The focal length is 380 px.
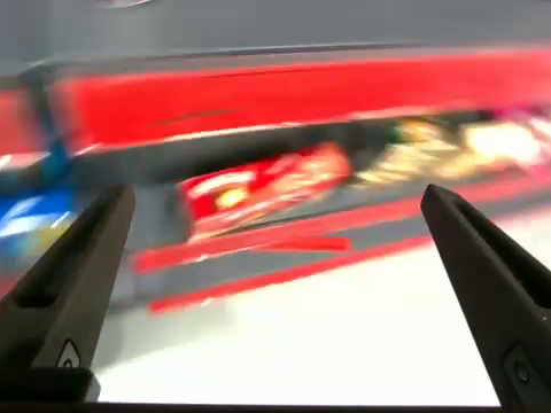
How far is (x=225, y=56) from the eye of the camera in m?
0.231

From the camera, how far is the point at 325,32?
0.256 m

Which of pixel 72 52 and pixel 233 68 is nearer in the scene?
pixel 72 52

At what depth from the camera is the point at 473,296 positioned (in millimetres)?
101

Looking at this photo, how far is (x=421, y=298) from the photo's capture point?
41.97 inches

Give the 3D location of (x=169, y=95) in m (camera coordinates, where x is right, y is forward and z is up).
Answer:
(-0.065, 0.227, 0.068)

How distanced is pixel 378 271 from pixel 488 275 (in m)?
1.053

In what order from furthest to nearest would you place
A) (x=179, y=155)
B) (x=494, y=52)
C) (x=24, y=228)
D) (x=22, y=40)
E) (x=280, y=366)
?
(x=280, y=366)
(x=179, y=155)
(x=24, y=228)
(x=494, y=52)
(x=22, y=40)

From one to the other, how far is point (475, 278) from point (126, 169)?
0.541 m

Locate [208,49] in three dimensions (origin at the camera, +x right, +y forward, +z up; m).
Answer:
(-0.041, 0.226, 0.095)

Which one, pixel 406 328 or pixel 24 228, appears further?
pixel 406 328

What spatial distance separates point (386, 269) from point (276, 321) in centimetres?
36.8

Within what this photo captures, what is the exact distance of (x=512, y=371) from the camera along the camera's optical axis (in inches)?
3.32

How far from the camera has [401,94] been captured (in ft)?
0.958

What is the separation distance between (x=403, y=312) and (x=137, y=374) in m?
0.696

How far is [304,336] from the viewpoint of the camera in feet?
3.151

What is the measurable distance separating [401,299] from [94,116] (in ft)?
3.275

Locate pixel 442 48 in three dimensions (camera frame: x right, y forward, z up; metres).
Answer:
(0.121, 0.282, 0.116)

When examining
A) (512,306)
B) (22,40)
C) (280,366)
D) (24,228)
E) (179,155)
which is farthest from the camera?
(280,366)

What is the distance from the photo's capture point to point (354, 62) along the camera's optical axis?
0.258m

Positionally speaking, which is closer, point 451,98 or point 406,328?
point 451,98

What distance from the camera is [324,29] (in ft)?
0.844

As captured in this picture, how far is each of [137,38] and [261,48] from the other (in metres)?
0.075
